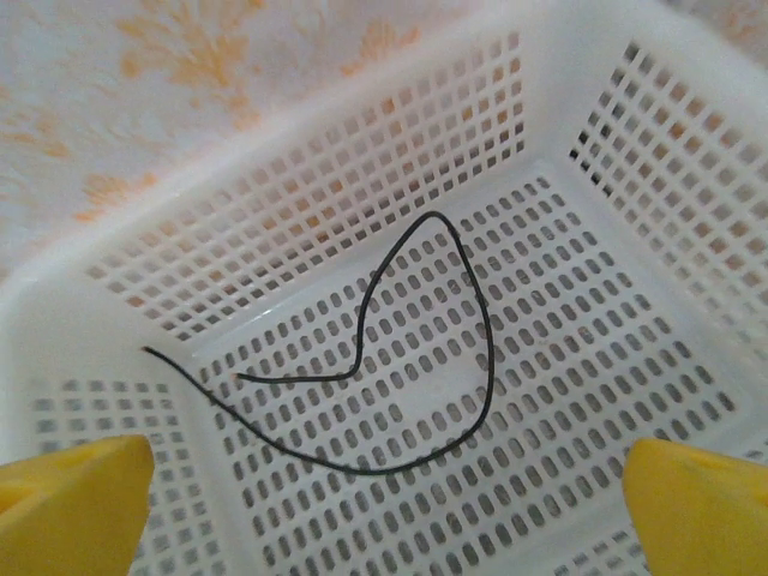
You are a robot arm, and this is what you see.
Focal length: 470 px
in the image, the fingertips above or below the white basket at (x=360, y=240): Below.
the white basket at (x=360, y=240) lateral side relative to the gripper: Left.
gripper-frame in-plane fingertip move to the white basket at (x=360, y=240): 0.7 inches to the left / 1.3 inches down.
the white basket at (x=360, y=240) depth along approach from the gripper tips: 8.2 inches.
